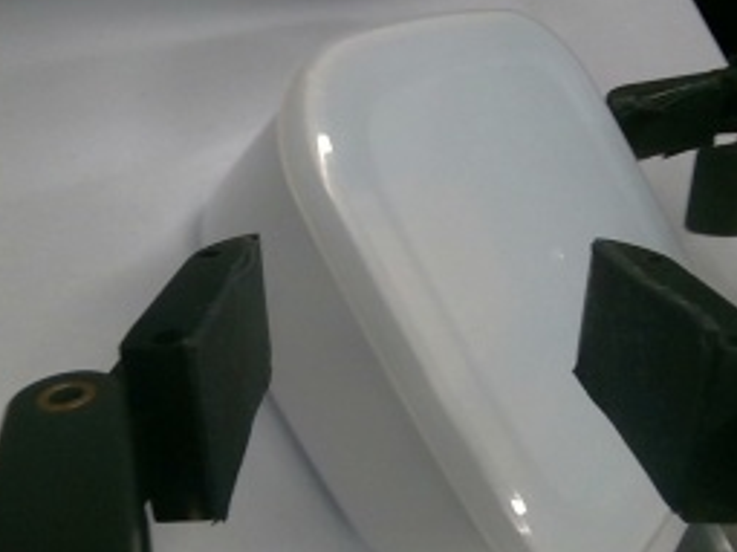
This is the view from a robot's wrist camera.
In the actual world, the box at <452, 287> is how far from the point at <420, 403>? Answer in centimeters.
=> About 2.4 centimeters apart.
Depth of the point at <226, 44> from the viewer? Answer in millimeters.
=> About 190 millimeters from the camera.
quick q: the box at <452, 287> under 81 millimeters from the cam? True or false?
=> False
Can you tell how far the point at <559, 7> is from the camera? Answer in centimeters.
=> Its depth is about 34.0 centimeters.
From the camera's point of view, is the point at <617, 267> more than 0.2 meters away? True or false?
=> False
